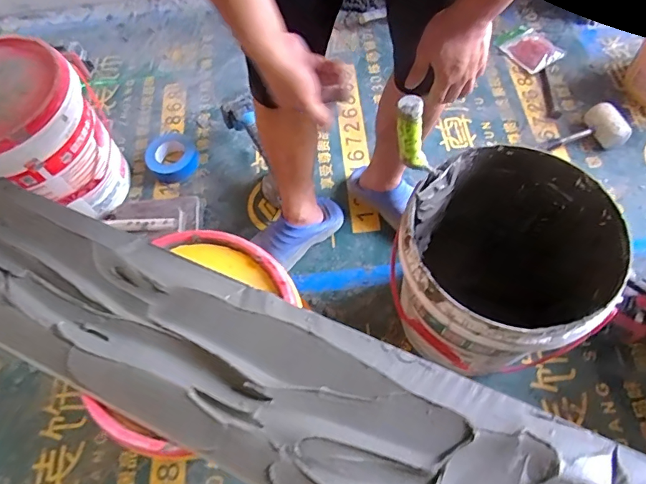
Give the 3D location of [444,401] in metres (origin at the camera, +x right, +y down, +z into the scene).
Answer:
(0.147, 0.192, 0.547)

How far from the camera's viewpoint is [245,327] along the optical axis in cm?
60.2

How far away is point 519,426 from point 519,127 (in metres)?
0.86

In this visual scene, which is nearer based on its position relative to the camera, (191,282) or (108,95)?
(191,282)

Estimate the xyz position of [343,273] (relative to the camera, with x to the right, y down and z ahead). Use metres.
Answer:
(0.047, 0.071, 1.029)

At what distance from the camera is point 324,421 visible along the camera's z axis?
1.783 feet

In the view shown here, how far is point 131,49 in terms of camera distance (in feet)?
4.71

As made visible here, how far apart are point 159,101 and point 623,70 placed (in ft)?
4.19

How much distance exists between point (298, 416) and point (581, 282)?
1.547 ft

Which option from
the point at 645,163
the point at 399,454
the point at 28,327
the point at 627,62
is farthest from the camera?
the point at 627,62

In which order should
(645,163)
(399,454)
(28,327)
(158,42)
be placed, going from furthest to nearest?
1. (158,42)
2. (645,163)
3. (28,327)
4. (399,454)

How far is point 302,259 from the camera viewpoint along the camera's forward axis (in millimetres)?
1051

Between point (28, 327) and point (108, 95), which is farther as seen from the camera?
point (108, 95)

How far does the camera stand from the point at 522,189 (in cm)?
77.3

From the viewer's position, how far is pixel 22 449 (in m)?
0.89

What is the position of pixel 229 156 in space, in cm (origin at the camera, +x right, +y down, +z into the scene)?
(-24.6, -22.7, 120.2)

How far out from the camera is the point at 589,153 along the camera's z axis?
3.641ft

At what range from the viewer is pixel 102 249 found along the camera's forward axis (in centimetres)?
66.9

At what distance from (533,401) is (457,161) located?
1.599 feet

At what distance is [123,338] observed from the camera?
0.62 meters

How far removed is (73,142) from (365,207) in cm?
65.5

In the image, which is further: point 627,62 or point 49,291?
point 627,62

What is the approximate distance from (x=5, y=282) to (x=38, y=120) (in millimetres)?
352
